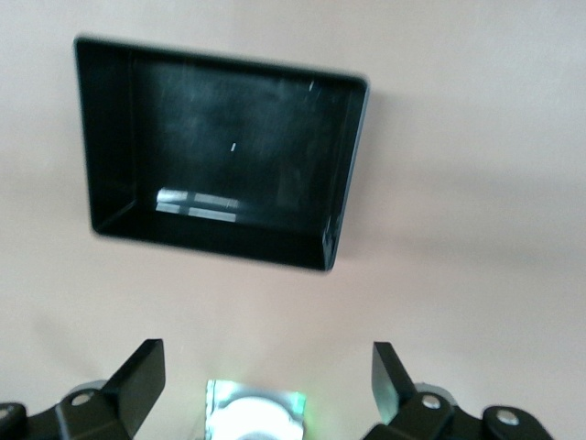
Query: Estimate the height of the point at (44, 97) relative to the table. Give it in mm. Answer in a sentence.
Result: Measured up from the table, the point at (44, 97) is at 0 millimeters.
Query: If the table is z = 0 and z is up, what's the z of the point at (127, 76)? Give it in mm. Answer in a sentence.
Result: The point at (127, 76) is 16 millimeters above the table.
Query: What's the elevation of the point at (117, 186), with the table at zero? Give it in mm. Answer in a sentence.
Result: Relative to the table, the height of the point at (117, 186) is 48 millimeters.
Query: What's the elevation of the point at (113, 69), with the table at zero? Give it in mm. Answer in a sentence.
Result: Measured up from the table, the point at (113, 69) is at 40 millimeters.
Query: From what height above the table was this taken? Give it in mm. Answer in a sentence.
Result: The lens's height over the table is 503 millimeters.
